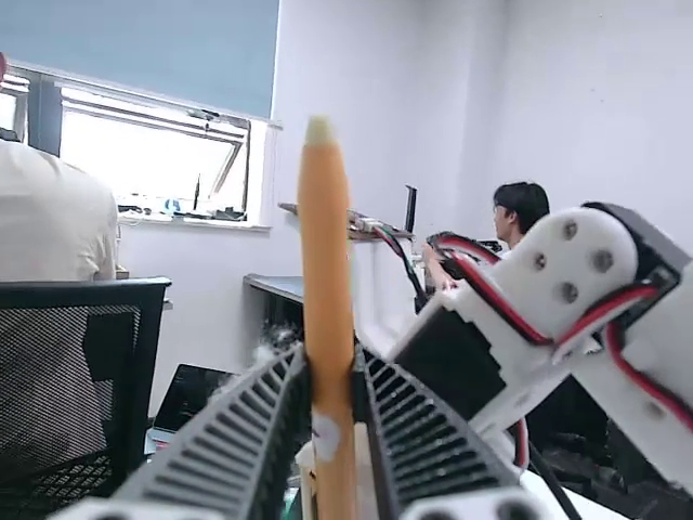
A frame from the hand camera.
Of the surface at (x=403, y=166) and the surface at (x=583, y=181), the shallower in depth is the surface at (x=583, y=181).
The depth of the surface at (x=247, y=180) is two hundred twenty-three centimetres.
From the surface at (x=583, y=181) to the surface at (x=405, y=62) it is one hundred eleven centimetres.
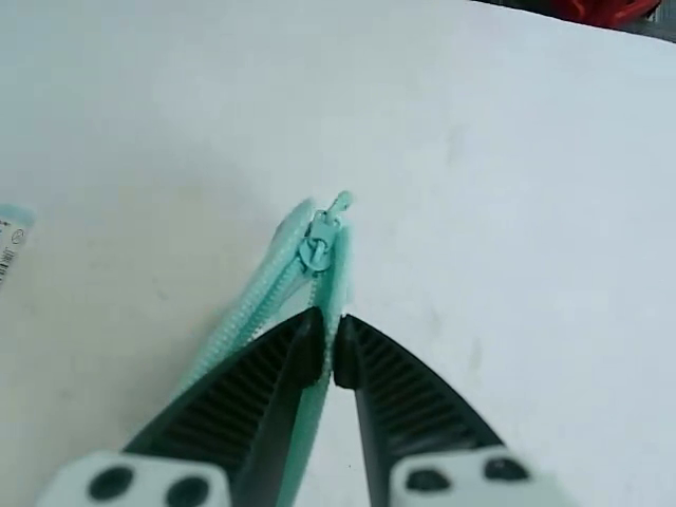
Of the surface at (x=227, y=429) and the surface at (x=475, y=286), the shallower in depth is the surface at (x=227, y=429).
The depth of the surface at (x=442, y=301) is thirty-one centimetres.
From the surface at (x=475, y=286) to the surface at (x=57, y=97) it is twenty-nine centimetres.
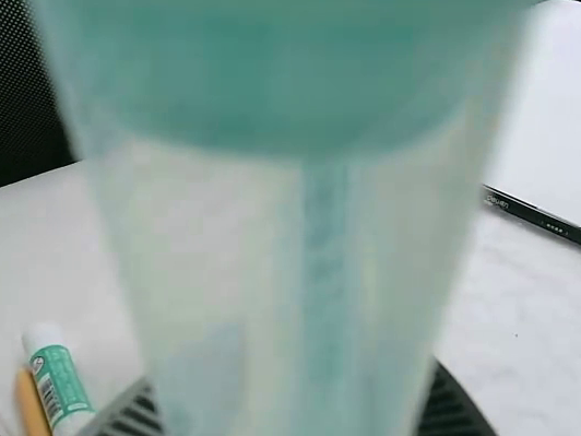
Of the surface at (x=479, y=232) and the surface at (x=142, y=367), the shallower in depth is the surface at (x=142, y=367).
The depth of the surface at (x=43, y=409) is twenty-one centimetres.
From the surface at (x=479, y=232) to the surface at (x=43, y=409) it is twenty-five centimetres.
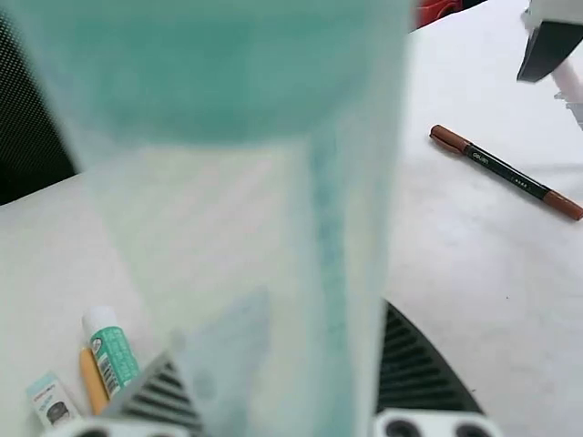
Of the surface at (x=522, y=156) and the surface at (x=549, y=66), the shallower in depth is the surface at (x=549, y=66).
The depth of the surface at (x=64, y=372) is twenty-three centimetres.
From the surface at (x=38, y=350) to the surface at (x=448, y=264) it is twenty-five centimetres.
